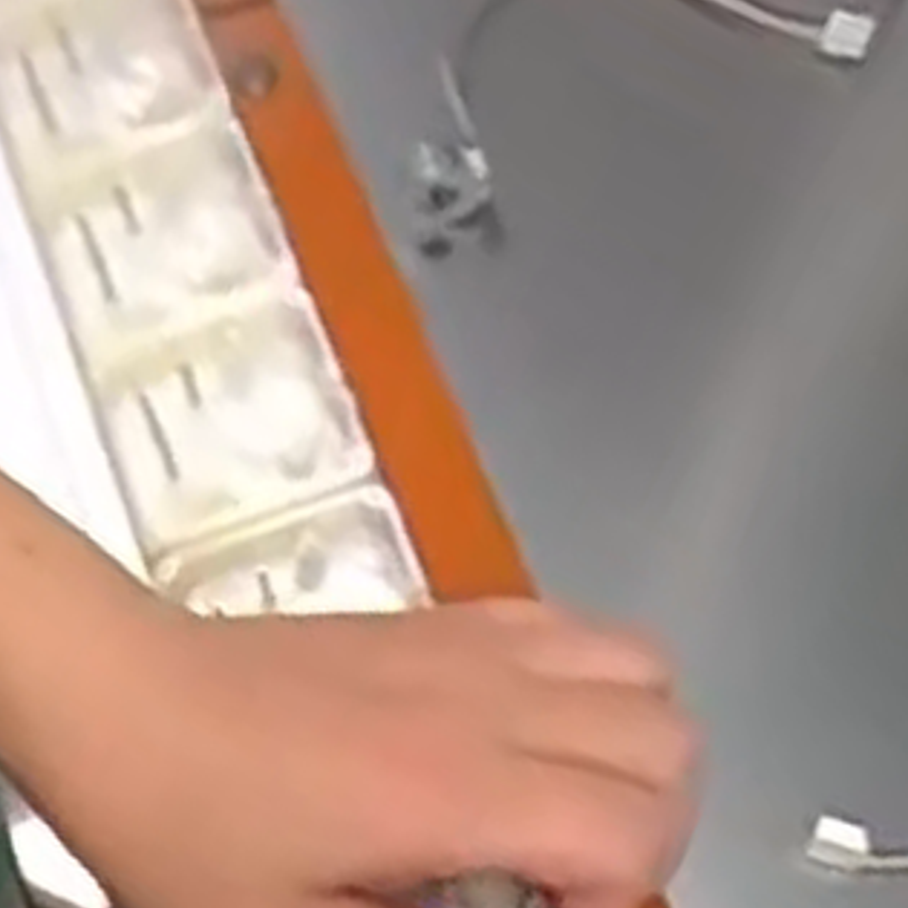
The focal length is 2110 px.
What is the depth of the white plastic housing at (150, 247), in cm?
49.2
